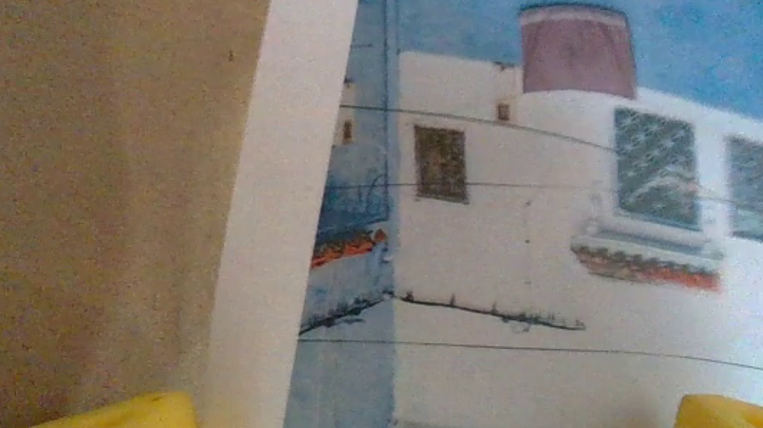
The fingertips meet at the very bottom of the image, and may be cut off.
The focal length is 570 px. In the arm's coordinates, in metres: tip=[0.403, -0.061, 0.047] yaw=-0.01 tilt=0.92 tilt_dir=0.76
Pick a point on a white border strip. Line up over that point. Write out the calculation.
White border strip: at (230, 418)
Spot straight below the gripper: (415, 416)
Offset right in the image ~ -0.024 m
Offset up in the image ~ 0.001 m
Image right, in the arm's axes = (cos(yaw), sin(yaw)) = (cos(-0.01), sin(-0.01)) = (1.000, -0.010)
Image up, in the arm's axes = (-sin(yaw), cos(yaw)) = (0.010, 1.000)
Move = offset right * image right + offset up * image up = -0.024 * (1.000, -0.010) + 0.001 * (0.010, 1.000) = (-0.024, 0.001) m
Goal = tip + move = (0.403, -0.061) + (-0.024, 0.001) = (0.379, -0.060) m
Length of the move = sqrt((-0.024)**2 + 0.001**2) = 0.024 m
Lined up already (within 0.02 m)? 0.024 >= 0.02, so no
